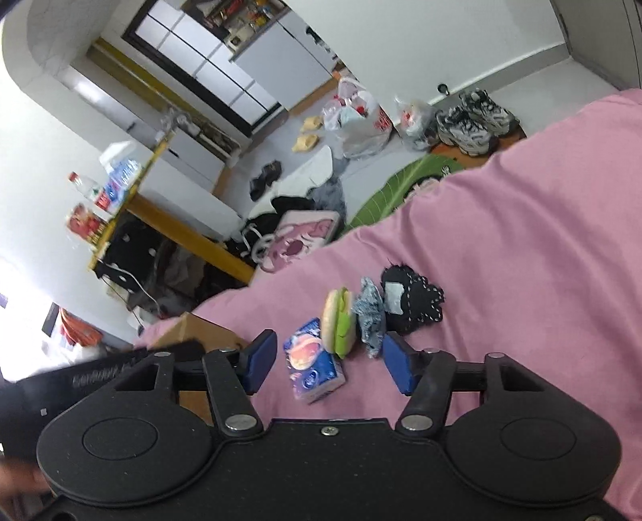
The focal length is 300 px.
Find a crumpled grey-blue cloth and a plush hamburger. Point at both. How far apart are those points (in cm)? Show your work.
Crumpled grey-blue cloth: at (369, 311), depth ~ 22.3 cm
Plush hamburger: at (340, 321), depth ~ 23.5 cm
Difference across the image ~ 2.4 cm
Depth difference = 23.5 - 22.3 = 1.2 cm
Distance = sqrt(difference across the image**2 + depth difference**2) = sqrt(2.4**2 + 1.2**2) = 2.7 cm
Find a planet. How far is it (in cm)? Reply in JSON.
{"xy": [315, 367], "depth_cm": 25.4}
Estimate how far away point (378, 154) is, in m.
1.172
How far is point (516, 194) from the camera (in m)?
0.200
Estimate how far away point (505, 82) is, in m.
0.854
